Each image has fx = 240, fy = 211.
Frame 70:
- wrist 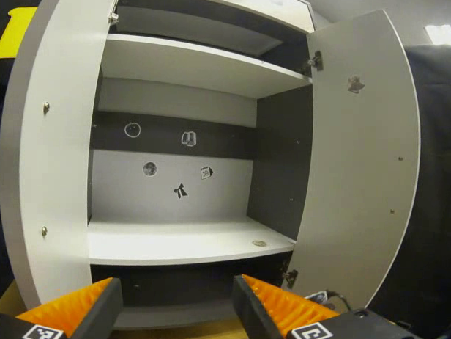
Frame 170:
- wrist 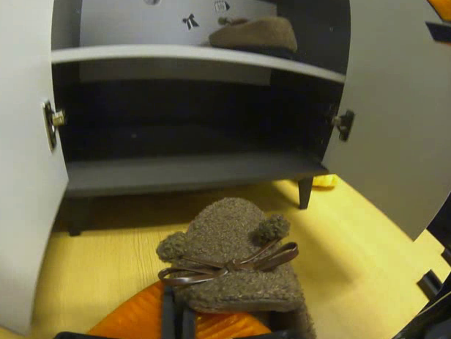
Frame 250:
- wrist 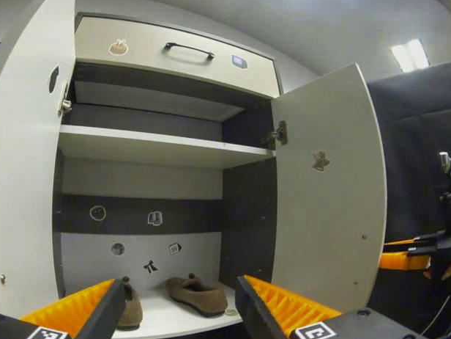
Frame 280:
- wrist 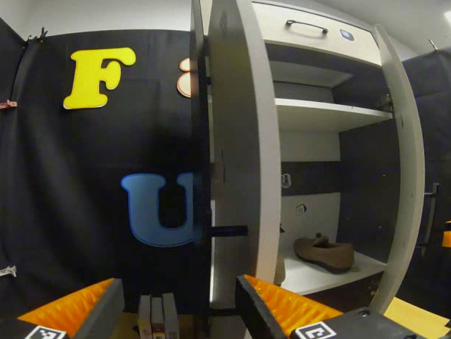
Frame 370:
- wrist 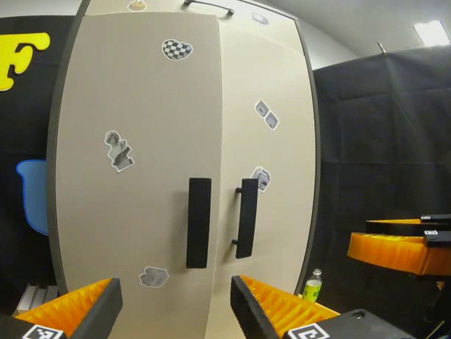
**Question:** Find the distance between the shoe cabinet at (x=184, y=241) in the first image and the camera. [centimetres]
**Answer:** 49.3 centimeters

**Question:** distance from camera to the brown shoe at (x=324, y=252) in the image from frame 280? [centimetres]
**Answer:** 54.8 centimeters

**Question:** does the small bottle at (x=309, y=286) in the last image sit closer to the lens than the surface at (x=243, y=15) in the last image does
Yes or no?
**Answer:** No

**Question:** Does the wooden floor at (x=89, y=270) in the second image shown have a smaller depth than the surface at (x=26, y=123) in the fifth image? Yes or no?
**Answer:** Yes

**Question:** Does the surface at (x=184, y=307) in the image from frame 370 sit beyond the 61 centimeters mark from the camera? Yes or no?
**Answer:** No

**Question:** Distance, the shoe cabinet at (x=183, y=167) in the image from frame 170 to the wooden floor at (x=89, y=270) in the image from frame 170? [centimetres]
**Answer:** 22.5 centimeters

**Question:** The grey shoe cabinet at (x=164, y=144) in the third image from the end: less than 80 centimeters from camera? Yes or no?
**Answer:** Yes

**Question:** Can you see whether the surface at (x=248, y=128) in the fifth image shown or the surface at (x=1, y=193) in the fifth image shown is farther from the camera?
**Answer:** The surface at (x=1, y=193) in the fifth image shown

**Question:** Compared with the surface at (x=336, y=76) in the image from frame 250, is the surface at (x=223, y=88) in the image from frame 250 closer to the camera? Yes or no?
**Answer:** No

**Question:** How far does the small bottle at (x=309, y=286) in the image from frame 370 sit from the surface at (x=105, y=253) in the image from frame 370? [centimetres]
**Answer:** 79.3 centimeters

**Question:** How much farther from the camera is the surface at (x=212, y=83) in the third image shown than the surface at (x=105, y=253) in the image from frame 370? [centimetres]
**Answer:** 19.6 centimeters

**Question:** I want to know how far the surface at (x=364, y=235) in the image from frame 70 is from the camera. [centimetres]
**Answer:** 35.9 centimeters

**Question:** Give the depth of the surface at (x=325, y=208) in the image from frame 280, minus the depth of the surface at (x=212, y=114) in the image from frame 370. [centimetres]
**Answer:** 41.4 centimeters

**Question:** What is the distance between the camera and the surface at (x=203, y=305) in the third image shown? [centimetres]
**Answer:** 46.7 centimeters

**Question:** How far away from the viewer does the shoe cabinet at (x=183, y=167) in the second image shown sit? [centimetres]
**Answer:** 35.0 centimeters

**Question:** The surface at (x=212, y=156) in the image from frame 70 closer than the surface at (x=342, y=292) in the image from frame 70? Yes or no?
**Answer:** No

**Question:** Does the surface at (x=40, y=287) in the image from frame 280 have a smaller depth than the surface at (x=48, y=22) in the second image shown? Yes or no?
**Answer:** No

